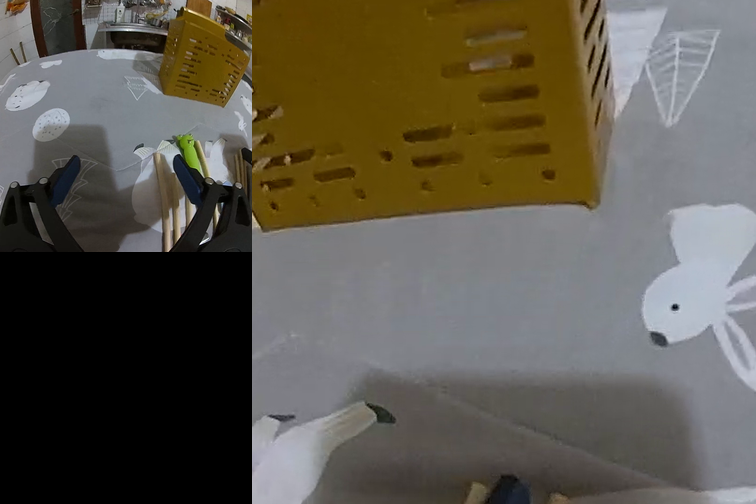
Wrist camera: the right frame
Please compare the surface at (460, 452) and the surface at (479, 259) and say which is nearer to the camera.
The surface at (460, 452)
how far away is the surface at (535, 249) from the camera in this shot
184 millimeters
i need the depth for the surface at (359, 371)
166 millimeters
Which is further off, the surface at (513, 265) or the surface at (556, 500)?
The surface at (513, 265)
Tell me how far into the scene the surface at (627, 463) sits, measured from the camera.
124 millimeters
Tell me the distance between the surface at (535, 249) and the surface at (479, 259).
19 millimeters
